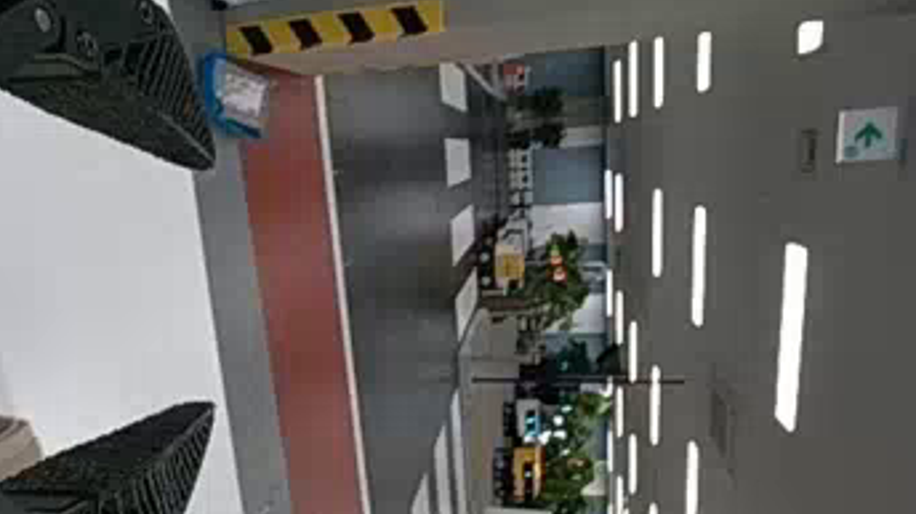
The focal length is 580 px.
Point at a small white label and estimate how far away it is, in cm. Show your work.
Position in the image: (869, 126)
Endpoints: (868, 110), (868, 161)
Span in the image = 161 - 110 = 51 px
Actual span ≈ 22.1 cm
Distance from the camera = focal length · actual span / span in the image = 580 · 22.1 / 51 = 251.3 cm
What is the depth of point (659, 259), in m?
8.089
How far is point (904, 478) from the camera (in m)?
2.631
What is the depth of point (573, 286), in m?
9.524
